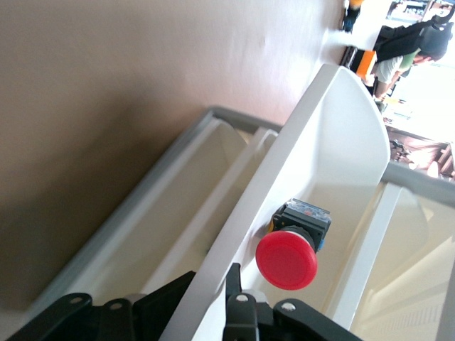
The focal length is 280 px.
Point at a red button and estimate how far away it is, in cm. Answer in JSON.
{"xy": [286, 261], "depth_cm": 17.2}
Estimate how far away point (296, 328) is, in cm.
9.9
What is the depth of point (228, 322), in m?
0.094
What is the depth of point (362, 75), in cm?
90.9
